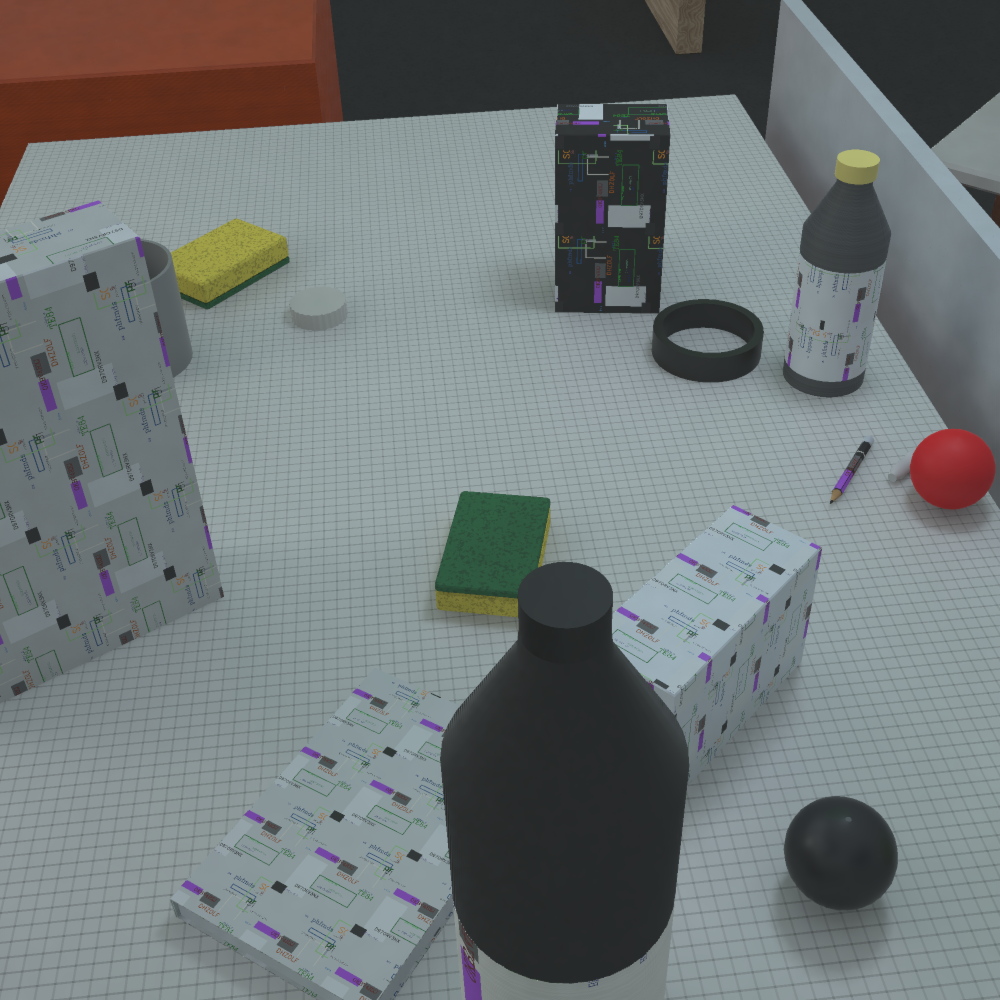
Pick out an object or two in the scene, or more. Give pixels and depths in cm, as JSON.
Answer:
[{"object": "pencil", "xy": [852, 468], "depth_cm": 92.2}]

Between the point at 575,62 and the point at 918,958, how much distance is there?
128.92 inches

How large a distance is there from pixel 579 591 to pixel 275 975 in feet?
1.139

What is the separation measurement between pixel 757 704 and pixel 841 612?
0.351 ft

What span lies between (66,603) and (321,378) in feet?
1.118

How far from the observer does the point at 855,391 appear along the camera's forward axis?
3.309 ft

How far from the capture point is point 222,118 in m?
1.651

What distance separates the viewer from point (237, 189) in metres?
1.319

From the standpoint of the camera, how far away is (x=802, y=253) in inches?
37.48

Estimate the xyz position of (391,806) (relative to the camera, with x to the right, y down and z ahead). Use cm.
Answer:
(-6.0, 16.8, 69.1)

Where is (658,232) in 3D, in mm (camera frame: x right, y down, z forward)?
(133, -225, 1056)

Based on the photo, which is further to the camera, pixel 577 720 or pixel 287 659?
pixel 287 659

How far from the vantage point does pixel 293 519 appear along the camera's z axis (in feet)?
2.974

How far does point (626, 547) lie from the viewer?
87.4cm

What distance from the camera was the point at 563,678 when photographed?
1.304ft

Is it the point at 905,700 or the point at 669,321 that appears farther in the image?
the point at 669,321

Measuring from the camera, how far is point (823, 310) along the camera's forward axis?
3.139ft

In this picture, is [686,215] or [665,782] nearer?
[665,782]
